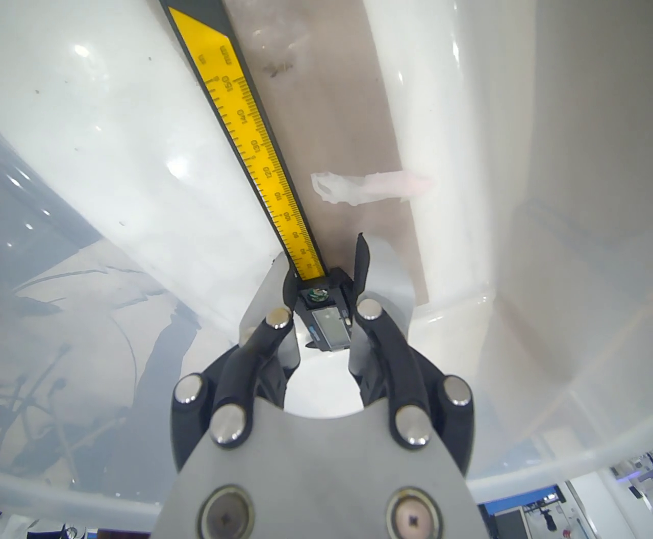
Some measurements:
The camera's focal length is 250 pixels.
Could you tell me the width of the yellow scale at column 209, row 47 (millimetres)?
My estimate is 12 millimetres.
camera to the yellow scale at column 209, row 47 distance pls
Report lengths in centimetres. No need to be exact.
Somewhere near 6 centimetres.
